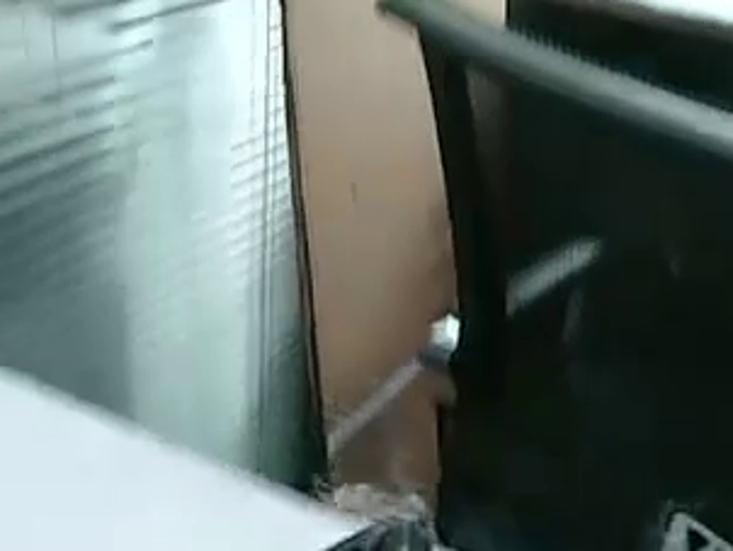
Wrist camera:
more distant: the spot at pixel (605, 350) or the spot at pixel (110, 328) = spot at pixel (110, 328)
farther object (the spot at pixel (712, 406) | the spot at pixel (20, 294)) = spot at pixel (20, 294)
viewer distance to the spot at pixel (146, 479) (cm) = 52.8
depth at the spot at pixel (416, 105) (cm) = 131.5
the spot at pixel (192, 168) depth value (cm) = 115.5
